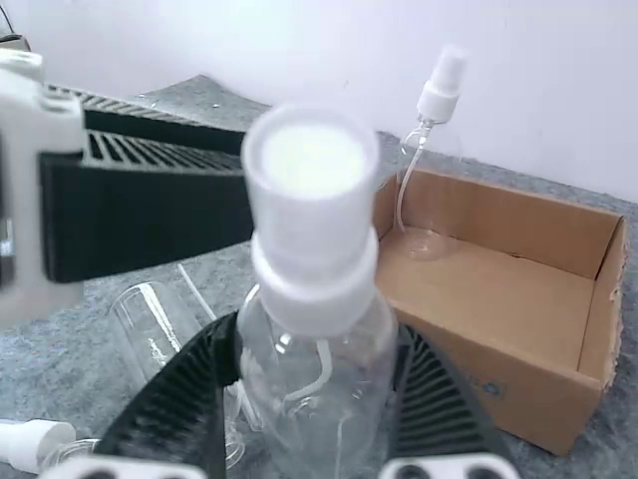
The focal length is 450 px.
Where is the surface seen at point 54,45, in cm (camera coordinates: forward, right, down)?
(103.0, -62.8, -44.7)

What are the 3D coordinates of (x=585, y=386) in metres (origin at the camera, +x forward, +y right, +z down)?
(0.207, 0.118, 0.067)

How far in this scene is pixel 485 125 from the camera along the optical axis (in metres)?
0.511

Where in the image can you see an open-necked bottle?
(151,319)

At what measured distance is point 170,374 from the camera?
0.321 feet

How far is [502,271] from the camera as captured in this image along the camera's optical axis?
1.209 feet

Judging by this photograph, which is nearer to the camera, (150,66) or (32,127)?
(32,127)

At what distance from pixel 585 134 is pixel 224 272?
0.379m

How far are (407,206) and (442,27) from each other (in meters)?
0.230

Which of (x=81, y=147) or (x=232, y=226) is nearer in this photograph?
(x=81, y=147)

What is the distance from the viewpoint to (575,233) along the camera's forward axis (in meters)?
0.336

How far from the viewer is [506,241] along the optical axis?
37.2 cm

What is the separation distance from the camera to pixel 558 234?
0.344 m

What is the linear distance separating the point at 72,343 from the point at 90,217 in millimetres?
235

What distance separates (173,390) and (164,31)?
81.9 cm

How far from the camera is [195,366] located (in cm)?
10.2

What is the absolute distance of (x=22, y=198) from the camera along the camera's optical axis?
81 millimetres

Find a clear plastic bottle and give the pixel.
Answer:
[314,390]

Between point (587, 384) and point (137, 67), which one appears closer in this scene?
point (587, 384)
